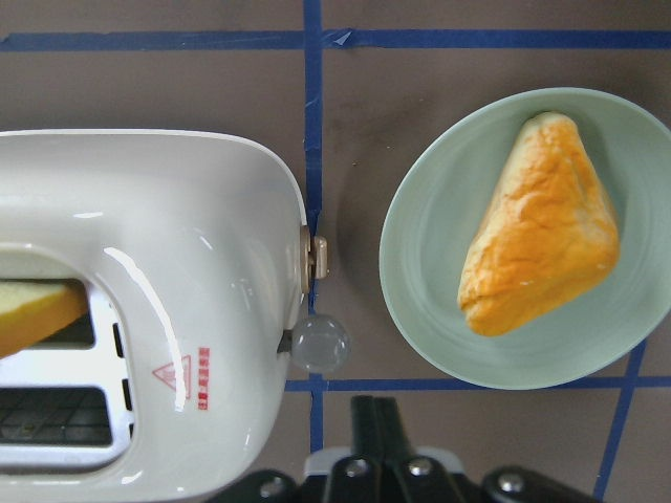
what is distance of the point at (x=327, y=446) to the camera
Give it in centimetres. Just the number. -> 39
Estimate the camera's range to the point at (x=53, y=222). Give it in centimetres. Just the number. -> 15
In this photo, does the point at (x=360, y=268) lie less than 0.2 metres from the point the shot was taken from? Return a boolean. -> false
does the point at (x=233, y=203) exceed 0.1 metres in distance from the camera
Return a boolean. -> true
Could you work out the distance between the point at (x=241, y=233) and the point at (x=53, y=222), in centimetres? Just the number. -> 6
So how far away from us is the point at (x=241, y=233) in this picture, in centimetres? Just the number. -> 17
